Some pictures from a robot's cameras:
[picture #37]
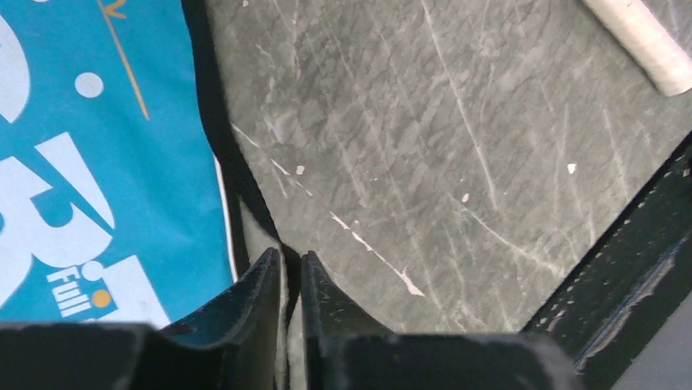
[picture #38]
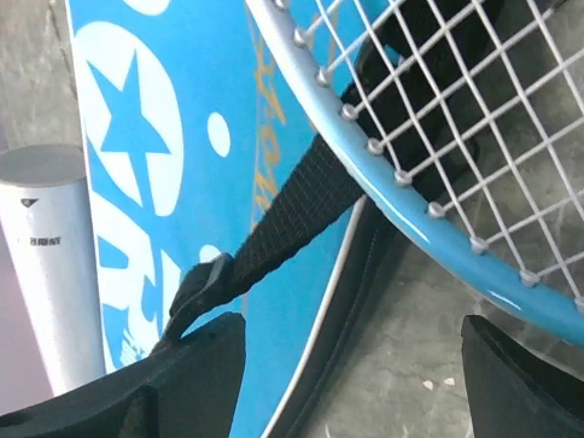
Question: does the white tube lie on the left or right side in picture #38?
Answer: Left

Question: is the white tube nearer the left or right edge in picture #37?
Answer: Right

